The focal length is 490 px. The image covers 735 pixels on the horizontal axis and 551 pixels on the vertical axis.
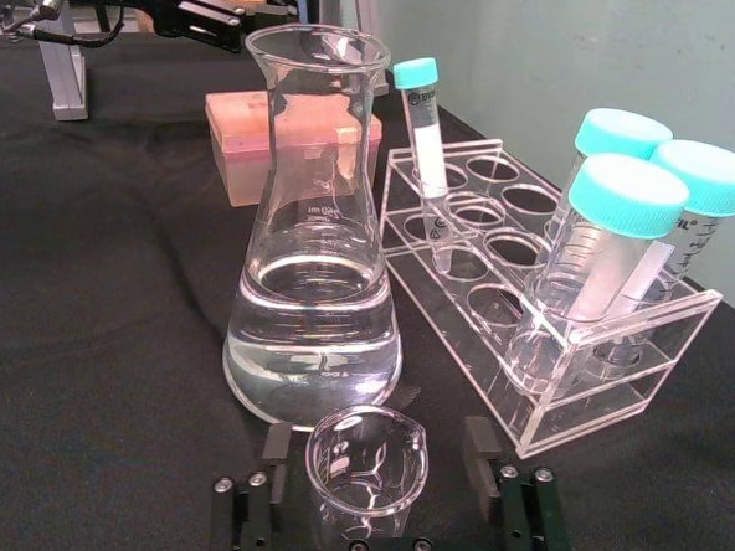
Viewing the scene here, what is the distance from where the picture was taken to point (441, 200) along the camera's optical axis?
250 mm

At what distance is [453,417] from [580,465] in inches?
2.26

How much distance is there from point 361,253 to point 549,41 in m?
0.821

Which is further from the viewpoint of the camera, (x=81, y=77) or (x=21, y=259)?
(x=81, y=77)

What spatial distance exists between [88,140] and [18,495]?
316 millimetres

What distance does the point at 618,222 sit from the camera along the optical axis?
0.153 meters

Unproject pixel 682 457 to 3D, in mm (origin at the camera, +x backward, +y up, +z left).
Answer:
(-223, -82, -142)

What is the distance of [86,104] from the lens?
44.3cm

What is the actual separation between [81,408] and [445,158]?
0.225 meters

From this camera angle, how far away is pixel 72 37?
313 mm

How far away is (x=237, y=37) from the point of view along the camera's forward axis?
0.266 meters

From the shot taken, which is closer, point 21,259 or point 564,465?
point 564,465

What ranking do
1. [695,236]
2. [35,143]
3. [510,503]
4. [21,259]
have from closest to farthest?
[510,503] → [695,236] → [21,259] → [35,143]

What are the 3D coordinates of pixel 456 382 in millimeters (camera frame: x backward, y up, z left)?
(-245, -53, -44)

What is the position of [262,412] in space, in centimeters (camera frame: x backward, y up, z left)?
(-21.0, -5.9, 4.5)

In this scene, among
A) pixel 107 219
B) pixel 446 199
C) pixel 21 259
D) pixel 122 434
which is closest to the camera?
pixel 122 434

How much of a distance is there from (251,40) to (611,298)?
0.152m

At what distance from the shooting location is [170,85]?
20.52 inches

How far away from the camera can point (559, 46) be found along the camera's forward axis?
819mm

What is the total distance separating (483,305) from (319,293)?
10.0cm

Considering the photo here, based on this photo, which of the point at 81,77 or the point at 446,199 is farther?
the point at 81,77

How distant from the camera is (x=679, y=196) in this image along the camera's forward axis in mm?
153

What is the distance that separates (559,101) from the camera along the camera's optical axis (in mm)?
849
